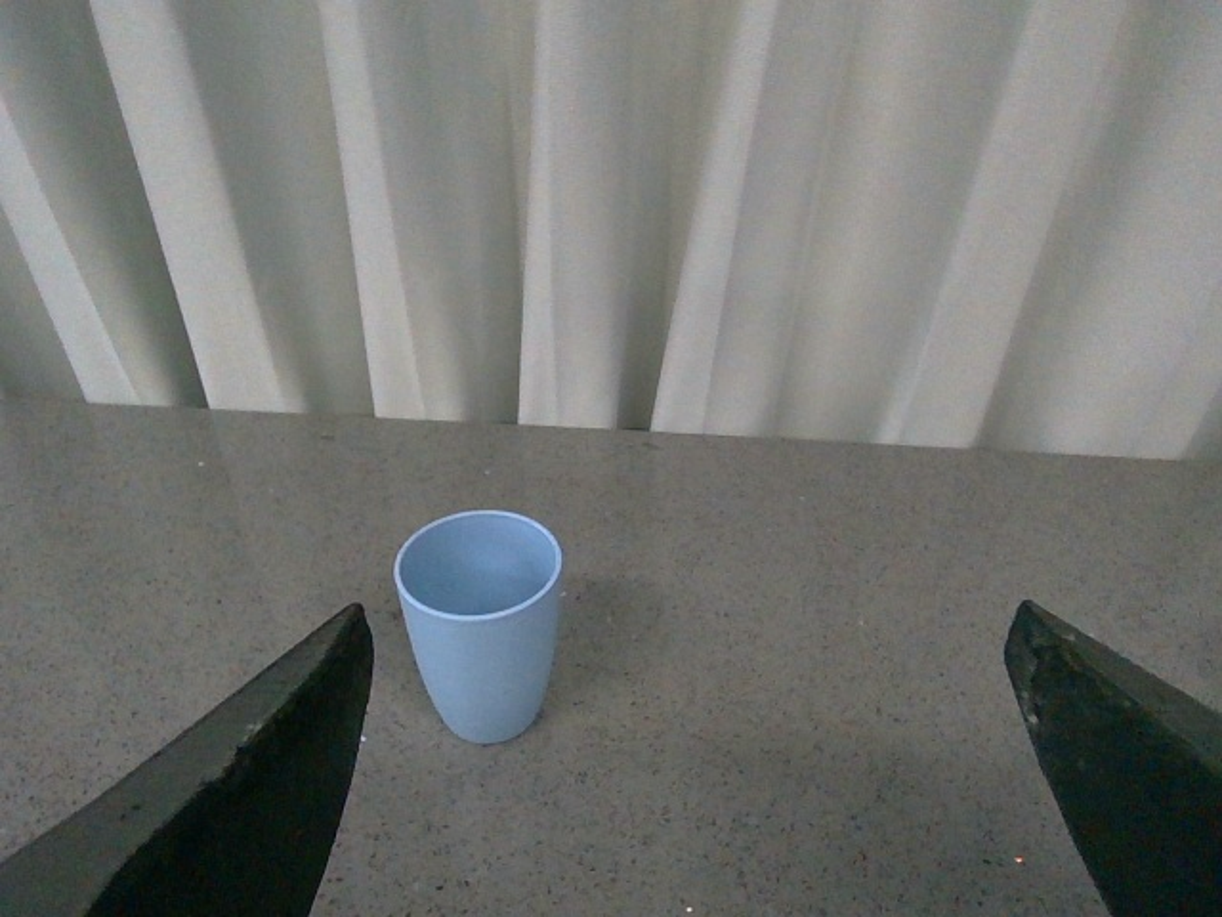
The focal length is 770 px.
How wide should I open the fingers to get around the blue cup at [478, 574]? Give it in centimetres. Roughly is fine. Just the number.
7
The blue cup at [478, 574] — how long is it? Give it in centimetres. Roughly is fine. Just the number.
12
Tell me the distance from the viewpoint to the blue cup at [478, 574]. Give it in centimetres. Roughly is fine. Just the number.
41
